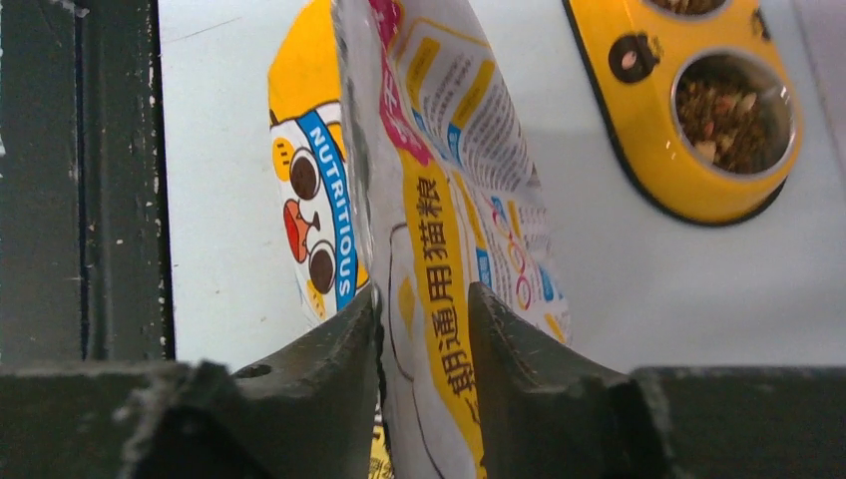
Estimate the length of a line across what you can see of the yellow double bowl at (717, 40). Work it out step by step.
Actual size ≈ 18.4 cm
Edge pixels: (608, 126), (782, 65)
Apparent size = √((782 - 608)² + (126 - 65)²) = 184 px
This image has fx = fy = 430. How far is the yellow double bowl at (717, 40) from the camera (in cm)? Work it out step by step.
Distance from the camera = focal length × actual size / apparent size = 430 × 18.4 / 184 = 43.0 cm
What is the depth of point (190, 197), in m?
0.37
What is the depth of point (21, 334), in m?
0.33
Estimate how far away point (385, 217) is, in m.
0.14
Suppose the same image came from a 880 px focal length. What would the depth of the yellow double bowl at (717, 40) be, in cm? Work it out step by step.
Distance from the camera = focal length × actual size / apparent size = 880 × 18.4 / 184 = 88.0 cm
